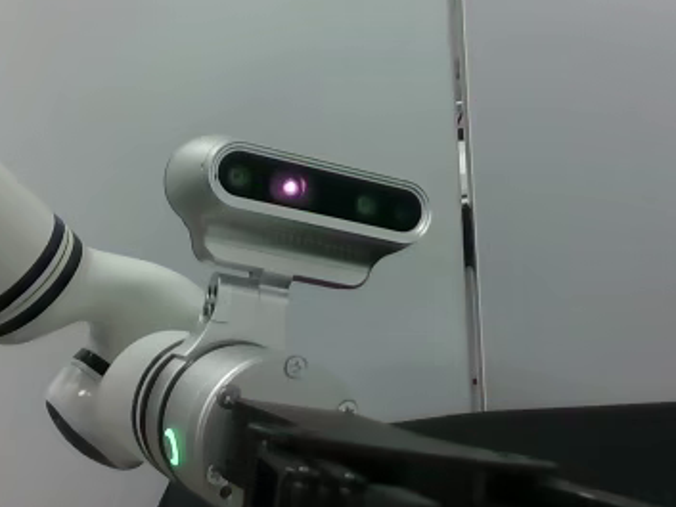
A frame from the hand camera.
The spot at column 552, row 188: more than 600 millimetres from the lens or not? Yes
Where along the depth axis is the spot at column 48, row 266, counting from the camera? Approximately 443 millimetres
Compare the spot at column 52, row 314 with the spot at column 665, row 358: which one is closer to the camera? The spot at column 52, row 314
